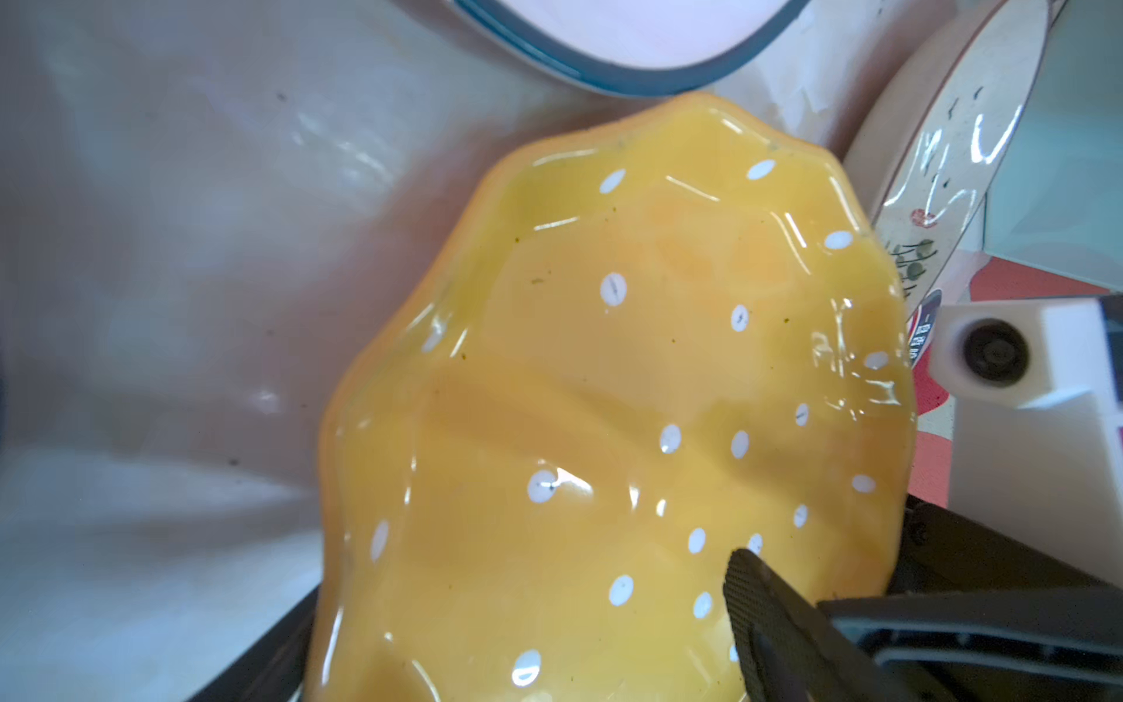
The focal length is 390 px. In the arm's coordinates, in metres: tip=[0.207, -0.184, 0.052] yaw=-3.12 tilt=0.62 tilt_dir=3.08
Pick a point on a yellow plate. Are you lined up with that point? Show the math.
Yellow plate: at (626, 401)
Where the gripper would land, going straight down: (504, 506)
Offset right in the picture ≈ 0.045 m
Offset up in the picture ≈ 0.014 m
Picture right, in the arm's axes = (cos(yaw), sin(yaw)) = (cos(-3.12), sin(-3.12)) = (-1.000, -0.022)
Picture up, in the arm's axes = (-sin(yaw), cos(yaw)) = (0.022, -1.000)
Move = offset right × picture right + offset up × picture up = 0.045 × (-1.000, -0.022) + 0.014 × (0.022, -1.000) = (-0.045, -0.015) m
New position = tip + move = (0.207, -0.184) + (-0.045, -0.015) = (0.162, -0.199) m
Length of the move = √((-0.045)² + (-0.015)²) = 0.047 m
Lined up (within 0.02 m)? 0.047 ≥ 0.02, so no
